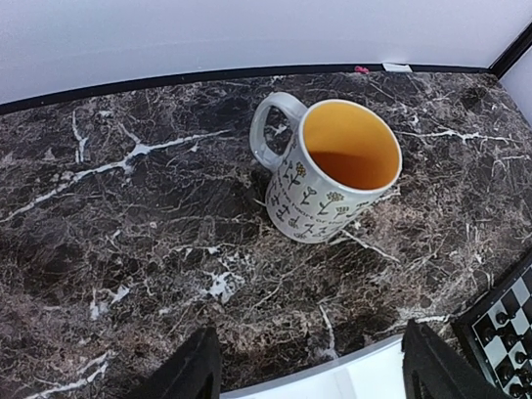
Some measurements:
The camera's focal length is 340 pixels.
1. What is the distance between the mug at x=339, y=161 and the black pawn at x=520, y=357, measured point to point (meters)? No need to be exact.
Roughly 0.34 meters in a straight line.
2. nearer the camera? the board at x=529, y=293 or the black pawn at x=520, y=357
I'd say the black pawn.
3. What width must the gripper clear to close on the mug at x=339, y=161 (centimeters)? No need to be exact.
I'd say 12 centimeters.
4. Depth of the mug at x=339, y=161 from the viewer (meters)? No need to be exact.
0.32 meters.
